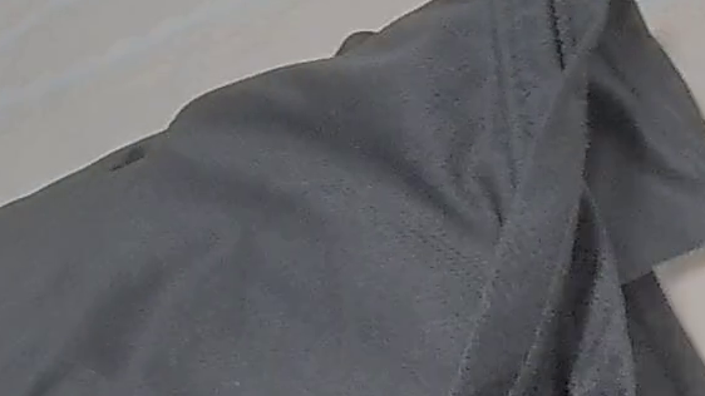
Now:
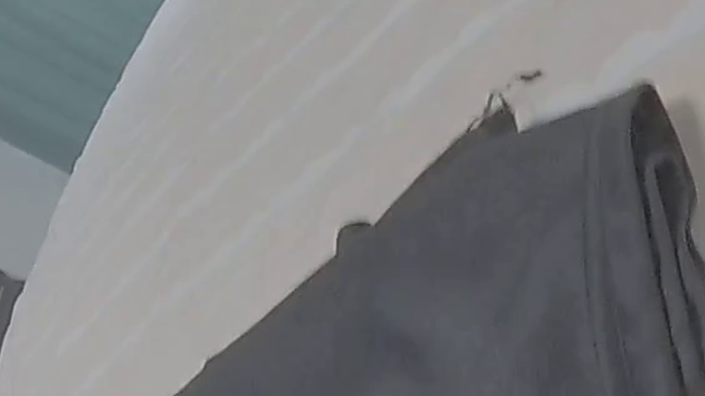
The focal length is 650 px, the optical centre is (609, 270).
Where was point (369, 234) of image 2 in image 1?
[394, 47]
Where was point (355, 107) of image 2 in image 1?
out of view
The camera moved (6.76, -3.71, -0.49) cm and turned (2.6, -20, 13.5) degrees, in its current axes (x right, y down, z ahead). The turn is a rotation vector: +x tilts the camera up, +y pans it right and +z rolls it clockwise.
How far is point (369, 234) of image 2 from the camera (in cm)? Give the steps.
In image 1: (394, 47)
Lens distortion: too large to triangulate
Estimated depth ≈ 20.3 cm
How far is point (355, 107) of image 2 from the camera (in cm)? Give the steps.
In image 1: out of view, so can't triangulate
Estimated depth ≈ 29.8 cm
